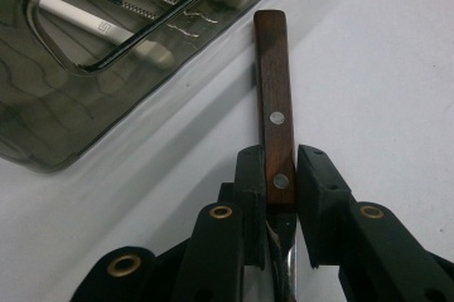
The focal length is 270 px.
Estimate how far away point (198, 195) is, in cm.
11.1
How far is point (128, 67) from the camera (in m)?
0.100
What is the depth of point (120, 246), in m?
0.102
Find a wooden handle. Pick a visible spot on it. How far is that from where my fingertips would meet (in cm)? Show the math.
Where the fingertips would meet: at (278, 169), depth ≈ 11.4 cm
Wooden handle: at (270, 19), depth ≈ 12.1 cm
Ahead = object depth − fingertip depth = 12.1 − 11.4 = 0.7 cm
Right of the fingertips ≈ -0.3 cm
Down from the fingertips ≈ -6.6 cm
Straight-line distance = √(ahead² + right² + down²) = √(0.7² + (-0.3)² + (-6.6)²) = 6.6 cm
